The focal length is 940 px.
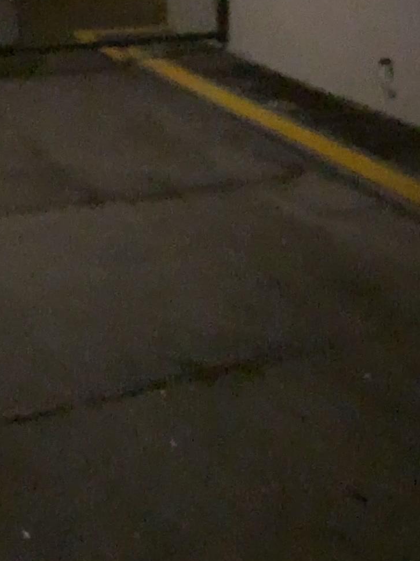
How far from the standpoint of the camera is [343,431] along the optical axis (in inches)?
101

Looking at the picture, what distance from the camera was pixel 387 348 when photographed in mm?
3046

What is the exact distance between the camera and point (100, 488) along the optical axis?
7.65 ft

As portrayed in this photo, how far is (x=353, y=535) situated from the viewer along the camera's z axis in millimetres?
2147

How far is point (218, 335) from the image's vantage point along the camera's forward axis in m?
3.14

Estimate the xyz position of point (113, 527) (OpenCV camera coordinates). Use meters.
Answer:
(-0.23, 0.58, 2.18)

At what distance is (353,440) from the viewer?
99.5 inches

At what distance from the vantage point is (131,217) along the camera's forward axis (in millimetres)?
4317

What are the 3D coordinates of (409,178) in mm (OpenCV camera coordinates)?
(1011, -513, 4764)

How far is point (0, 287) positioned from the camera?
3.53 m

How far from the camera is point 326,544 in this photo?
2.12 metres

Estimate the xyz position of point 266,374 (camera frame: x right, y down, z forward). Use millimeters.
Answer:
(172, 290, 2876)
